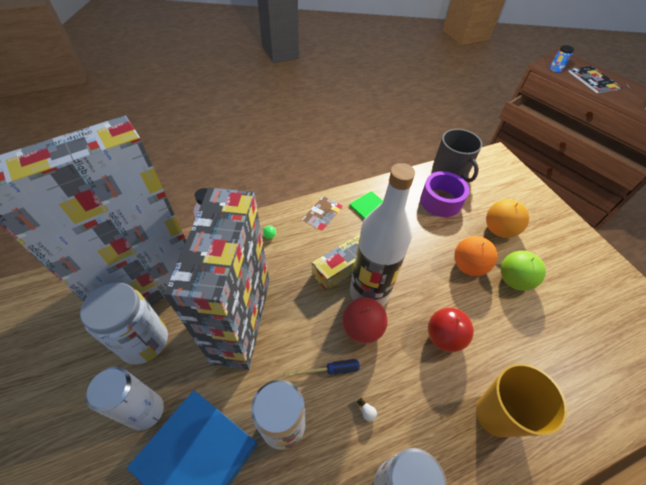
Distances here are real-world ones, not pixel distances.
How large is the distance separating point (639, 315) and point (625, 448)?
0.836 feet

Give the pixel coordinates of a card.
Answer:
(322, 212)

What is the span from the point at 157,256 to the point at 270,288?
20.5cm

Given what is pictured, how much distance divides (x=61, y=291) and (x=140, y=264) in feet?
0.727

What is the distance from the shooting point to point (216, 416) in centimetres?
51.9

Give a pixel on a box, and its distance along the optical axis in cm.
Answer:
[92, 210], 45.6 cm

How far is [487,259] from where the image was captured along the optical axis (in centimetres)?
65.8

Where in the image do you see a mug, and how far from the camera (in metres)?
(458, 159), 0.811 metres

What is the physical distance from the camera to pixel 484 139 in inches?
95.49

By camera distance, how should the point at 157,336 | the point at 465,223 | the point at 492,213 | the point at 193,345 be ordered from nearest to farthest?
the point at 157,336 < the point at 193,345 < the point at 492,213 < the point at 465,223

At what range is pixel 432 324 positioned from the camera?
0.595 meters

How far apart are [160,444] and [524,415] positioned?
20.71 inches

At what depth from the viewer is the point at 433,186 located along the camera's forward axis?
0.836m

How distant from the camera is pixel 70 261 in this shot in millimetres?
488

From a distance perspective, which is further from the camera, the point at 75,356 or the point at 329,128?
the point at 329,128

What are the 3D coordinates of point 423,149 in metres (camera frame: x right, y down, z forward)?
(0.653, -0.600, 2.340)

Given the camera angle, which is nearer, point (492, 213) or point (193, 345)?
point (193, 345)

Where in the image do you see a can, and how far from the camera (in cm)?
[123, 398], 43.6 cm

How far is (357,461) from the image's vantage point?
0.516 metres

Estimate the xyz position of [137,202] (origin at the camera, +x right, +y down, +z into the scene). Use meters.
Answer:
(-0.250, -0.054, 0.487)

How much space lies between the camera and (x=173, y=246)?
0.583m
